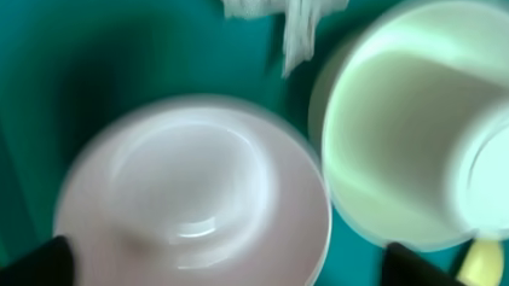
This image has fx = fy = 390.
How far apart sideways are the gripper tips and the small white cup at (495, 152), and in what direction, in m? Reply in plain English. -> Just about 0.094 metres right.
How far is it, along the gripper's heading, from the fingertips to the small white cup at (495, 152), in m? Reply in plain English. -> That'd be 0.046 metres.
